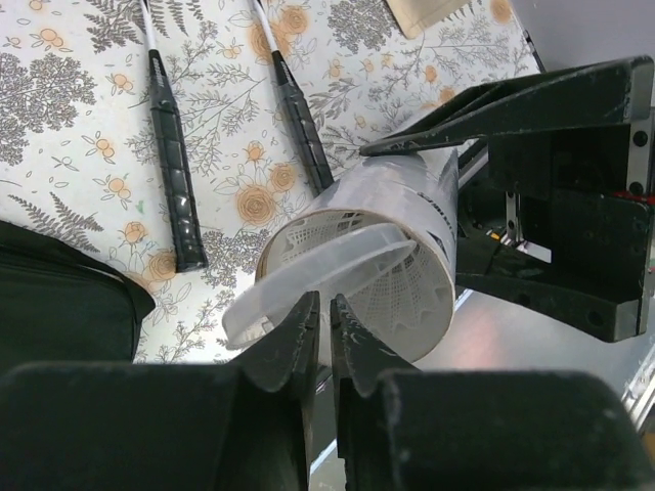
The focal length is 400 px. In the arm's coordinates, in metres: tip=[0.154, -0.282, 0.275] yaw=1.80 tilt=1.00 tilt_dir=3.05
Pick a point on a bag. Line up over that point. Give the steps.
Bag: pixel (69, 307)
Spot straight below the gripper: (203, 280)
Error right in the image ≈ -0.109 m
Error up in the image ≈ -0.022 m
Image right, in the arm's axes = (cos(yaw), sin(yaw)) = (cos(1.80), sin(1.80)) = (-0.227, 0.974)
Image up, in the arm's axes = (-sin(yaw), cos(yaw)) = (-0.974, -0.227)
Move = error right · image right + error up · image up = -0.109 · (-0.227, 0.974) + (-0.022) · (-0.974, -0.227) = (0.046, -0.101) m
Goal = tip + move = (0.154, -0.282) + (0.046, -0.101) = (0.200, -0.383) m
Length of the move = √(0.046² + (-0.101)²) = 0.111 m
Already lined up (within 0.02 m)? 0.111 ≥ 0.02, so no
